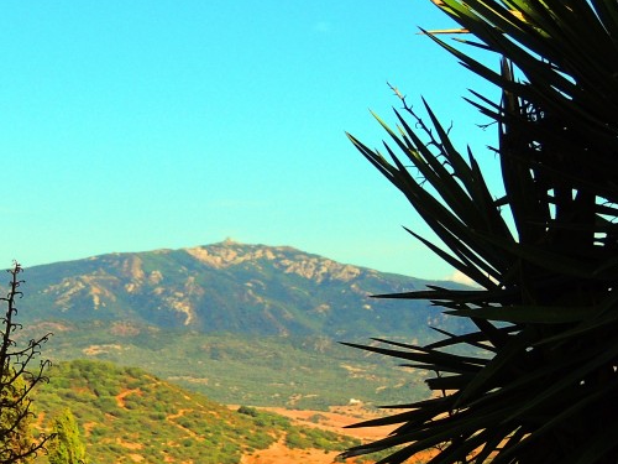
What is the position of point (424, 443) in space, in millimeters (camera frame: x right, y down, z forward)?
(520, 960, 4900)

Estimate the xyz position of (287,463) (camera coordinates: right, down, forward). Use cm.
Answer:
(-160, 1641, 7559)

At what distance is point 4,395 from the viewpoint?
172 inches

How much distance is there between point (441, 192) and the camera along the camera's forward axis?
5.20 m

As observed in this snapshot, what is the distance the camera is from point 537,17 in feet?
16.4

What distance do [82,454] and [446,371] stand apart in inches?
565

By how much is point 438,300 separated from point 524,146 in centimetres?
93

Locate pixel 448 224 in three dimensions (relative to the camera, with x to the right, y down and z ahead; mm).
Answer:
(661, -38, 5125)

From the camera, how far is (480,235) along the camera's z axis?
177 inches

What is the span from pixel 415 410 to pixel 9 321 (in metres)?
1.97

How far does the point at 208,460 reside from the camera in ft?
238

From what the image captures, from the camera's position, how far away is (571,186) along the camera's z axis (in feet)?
16.0

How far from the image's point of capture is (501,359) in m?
4.50

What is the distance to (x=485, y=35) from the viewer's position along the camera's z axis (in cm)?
508

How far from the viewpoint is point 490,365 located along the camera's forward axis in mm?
4530
